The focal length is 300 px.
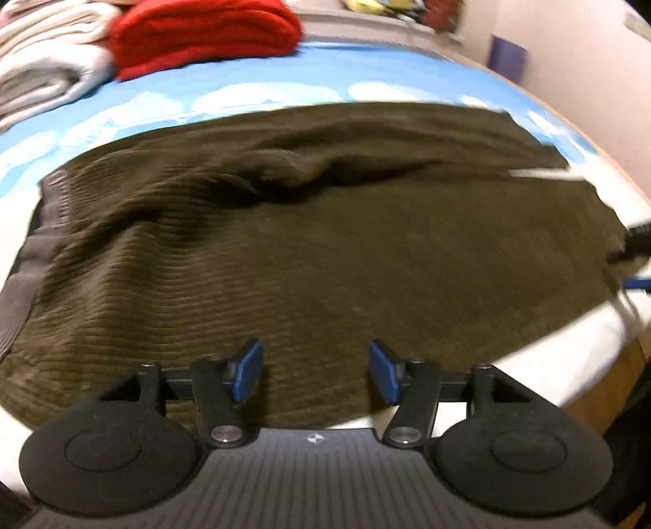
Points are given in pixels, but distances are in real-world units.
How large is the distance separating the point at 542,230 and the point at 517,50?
4.729ft

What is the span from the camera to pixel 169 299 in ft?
0.683

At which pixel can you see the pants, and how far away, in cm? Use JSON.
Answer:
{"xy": [326, 261], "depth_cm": 24.6}

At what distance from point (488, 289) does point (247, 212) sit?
0.231 m

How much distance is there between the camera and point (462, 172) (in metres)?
0.359

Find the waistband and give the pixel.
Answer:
(25, 281)

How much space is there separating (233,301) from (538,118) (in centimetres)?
106.9

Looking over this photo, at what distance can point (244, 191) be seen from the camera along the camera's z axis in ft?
0.902

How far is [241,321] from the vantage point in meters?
0.205

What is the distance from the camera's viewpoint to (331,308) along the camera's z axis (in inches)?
8.60

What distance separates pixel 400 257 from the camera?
0.839 ft

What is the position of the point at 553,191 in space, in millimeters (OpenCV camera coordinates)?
(392, -137, 381)

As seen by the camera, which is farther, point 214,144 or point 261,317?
point 214,144

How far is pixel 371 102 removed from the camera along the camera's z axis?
1.600 ft

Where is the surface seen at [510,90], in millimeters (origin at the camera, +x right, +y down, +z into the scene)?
(748, -712, 845)

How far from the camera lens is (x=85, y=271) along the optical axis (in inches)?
7.47

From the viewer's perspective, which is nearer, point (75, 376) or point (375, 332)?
point (75, 376)

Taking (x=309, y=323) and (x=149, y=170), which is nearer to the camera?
(x=309, y=323)

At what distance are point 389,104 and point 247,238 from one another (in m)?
0.420
